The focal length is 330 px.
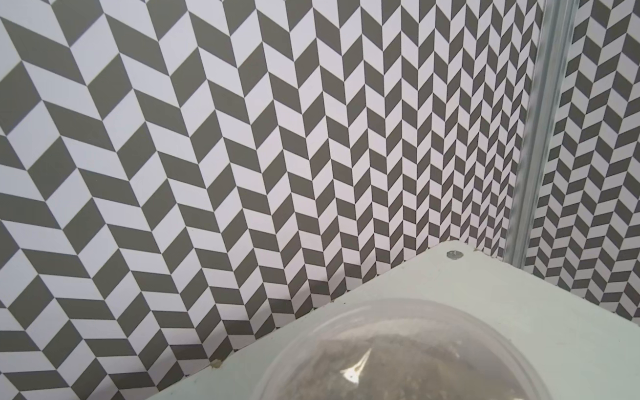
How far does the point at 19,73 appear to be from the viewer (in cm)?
24.0

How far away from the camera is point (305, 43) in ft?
1.054

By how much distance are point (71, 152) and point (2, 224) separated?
0.063 meters

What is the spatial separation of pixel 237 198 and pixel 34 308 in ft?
0.560

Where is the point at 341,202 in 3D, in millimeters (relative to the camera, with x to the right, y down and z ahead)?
(29, 6, 388)

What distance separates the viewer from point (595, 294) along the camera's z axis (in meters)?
0.506

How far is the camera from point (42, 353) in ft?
0.897

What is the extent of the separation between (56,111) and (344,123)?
0.761 ft

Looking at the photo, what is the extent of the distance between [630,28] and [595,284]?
0.358 meters

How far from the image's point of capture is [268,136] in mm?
327

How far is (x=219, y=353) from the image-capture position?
35.0cm

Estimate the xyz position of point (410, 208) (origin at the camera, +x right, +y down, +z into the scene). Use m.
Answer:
(0.129, 0.014, 0.447)

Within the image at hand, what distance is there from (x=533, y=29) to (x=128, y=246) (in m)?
0.555

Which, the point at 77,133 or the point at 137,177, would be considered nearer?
the point at 77,133

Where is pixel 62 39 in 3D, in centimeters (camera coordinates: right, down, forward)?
(-15.9, -9.0, 24.6)

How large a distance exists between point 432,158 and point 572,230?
30.9 cm

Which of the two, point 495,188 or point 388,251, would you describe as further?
point 495,188

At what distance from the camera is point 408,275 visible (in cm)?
22.7

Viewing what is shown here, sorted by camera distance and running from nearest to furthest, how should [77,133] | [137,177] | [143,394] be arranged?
[77,133]
[137,177]
[143,394]

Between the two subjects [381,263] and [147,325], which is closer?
[147,325]

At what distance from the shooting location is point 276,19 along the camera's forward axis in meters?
0.304

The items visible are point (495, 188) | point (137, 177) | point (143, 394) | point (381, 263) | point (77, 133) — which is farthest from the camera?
point (495, 188)

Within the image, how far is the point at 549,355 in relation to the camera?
0.149m
